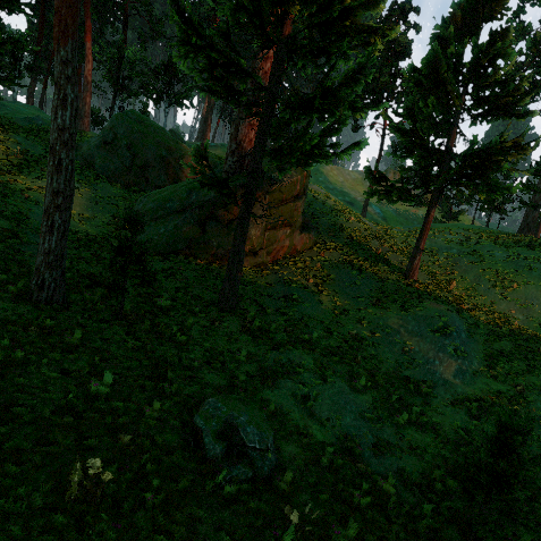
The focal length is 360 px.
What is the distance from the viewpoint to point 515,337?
17063mm

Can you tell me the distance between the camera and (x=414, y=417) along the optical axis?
37.2 ft

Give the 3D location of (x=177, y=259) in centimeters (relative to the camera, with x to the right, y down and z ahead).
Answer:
(-457, -49, 1836)

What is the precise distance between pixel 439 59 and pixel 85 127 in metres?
31.3

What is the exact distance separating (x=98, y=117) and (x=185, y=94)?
20272 mm

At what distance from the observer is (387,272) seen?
72.3 feet

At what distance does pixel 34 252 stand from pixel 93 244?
318 cm

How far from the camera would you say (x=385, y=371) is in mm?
13657

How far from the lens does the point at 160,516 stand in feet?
18.7

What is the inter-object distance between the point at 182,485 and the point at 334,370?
7.14 m

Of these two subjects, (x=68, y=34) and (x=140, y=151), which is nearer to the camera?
(x=68, y=34)

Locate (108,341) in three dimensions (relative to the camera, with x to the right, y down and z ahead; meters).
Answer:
(-4.62, 2.08, 10.46)

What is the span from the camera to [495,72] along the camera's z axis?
19542 millimetres

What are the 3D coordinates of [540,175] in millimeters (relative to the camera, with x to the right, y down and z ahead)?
(23240, -8086, 31032)

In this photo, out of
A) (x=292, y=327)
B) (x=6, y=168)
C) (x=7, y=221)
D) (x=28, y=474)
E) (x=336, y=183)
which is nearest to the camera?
(x=28, y=474)

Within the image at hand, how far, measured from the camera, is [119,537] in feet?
17.4

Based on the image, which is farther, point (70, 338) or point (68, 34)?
point (68, 34)

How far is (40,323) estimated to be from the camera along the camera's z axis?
997 cm

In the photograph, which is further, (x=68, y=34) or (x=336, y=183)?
(x=336, y=183)

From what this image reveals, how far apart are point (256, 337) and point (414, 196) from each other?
13.8 metres

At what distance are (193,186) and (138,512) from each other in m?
17.1

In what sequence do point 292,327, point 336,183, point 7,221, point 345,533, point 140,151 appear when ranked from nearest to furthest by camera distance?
1. point 345,533
2. point 292,327
3. point 7,221
4. point 140,151
5. point 336,183

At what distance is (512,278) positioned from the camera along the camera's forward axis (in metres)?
25.6
